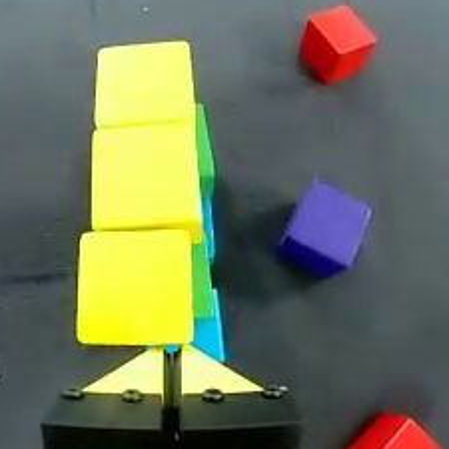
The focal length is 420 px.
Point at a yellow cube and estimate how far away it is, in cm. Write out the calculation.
Position in the image: (132, 272)
Opposite edges: (78, 287), (190, 287)
Span in pixels = 190 − 78 = 112 px
Real span ≈ 2.9 cm
Distance = focal length × real span / span in pixels = 420 × 2.9 / 112 = 10.9 cm
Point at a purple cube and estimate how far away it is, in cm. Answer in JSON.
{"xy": [322, 240], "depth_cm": 16.8}
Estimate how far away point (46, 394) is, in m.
0.18
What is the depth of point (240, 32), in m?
0.25
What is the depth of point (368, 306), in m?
0.18
